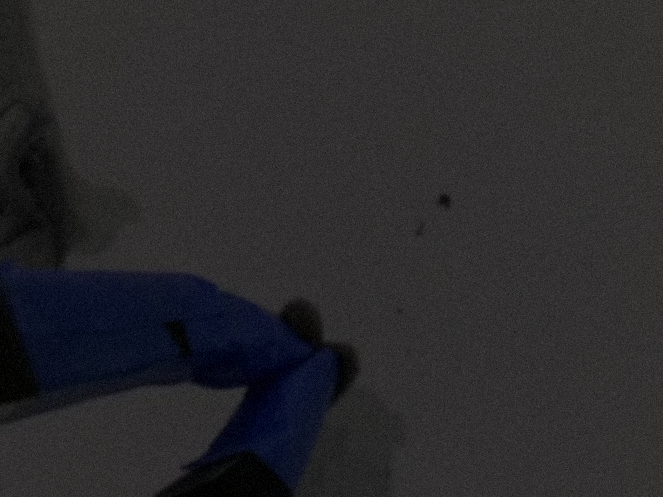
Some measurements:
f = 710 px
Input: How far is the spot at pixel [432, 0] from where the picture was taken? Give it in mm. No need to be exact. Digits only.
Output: 196
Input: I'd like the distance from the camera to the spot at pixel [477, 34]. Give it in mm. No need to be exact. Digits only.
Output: 186
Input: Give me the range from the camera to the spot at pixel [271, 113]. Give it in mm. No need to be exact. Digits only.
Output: 206
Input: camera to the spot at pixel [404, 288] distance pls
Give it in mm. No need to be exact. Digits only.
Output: 170
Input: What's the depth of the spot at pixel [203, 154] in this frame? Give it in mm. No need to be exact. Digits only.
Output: 211
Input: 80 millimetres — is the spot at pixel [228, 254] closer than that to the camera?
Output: No
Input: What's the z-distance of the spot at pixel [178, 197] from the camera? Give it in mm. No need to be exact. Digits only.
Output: 211
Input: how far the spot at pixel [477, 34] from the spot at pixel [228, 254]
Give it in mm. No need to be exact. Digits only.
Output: 87
